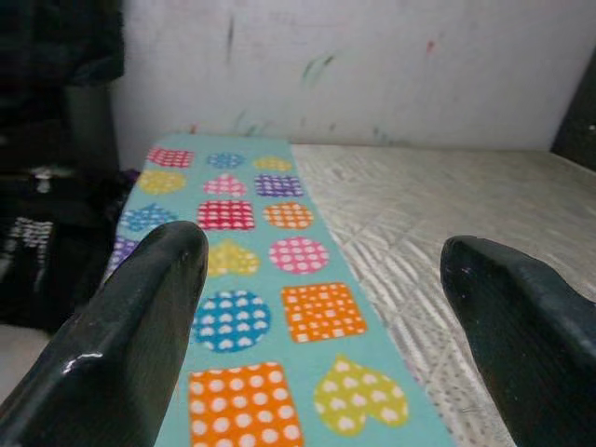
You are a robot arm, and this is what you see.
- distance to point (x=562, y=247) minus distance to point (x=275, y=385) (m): 0.41
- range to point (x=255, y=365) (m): 0.54
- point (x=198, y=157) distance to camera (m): 1.15
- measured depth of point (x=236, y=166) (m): 1.13
